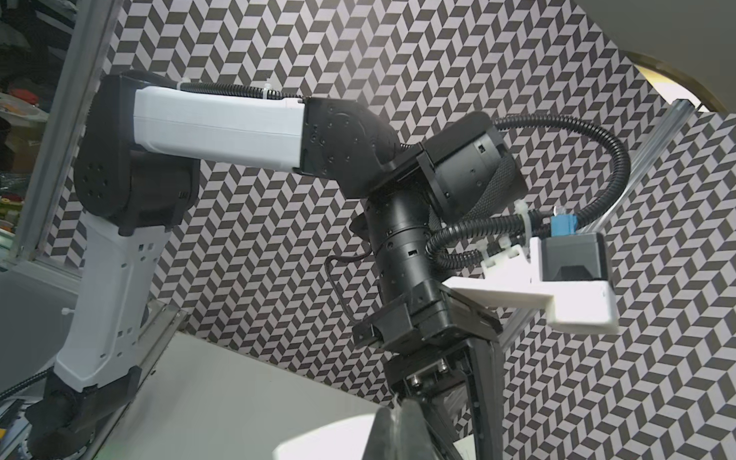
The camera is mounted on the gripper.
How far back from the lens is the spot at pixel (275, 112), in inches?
10.8
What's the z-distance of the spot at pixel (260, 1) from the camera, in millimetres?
551
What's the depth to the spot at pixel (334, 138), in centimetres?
25.6
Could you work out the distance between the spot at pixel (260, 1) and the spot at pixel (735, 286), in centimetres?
86.5
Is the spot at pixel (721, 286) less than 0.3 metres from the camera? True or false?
false
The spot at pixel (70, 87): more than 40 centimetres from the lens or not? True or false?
true
